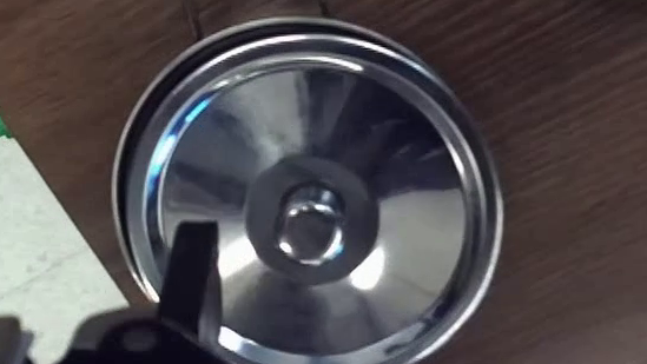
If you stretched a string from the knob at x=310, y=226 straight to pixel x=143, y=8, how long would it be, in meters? Between the knob at x=310, y=226 and pixel x=143, y=8, the distance is 0.081 m.
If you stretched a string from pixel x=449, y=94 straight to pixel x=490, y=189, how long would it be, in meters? Between pixel x=449, y=94 and pixel x=490, y=189, the distance is 0.026 m.
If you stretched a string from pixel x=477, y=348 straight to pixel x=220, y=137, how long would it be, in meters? Between pixel x=477, y=348 and pixel x=220, y=137, the distance is 0.113 m.
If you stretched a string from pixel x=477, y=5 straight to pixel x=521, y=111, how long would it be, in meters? Between pixel x=477, y=5 and pixel x=521, y=111, the distance is 0.033 m.
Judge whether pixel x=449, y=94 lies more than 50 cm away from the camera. no
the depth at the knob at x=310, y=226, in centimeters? In this image, the depth of the knob at x=310, y=226 is roughly 21.5 cm.
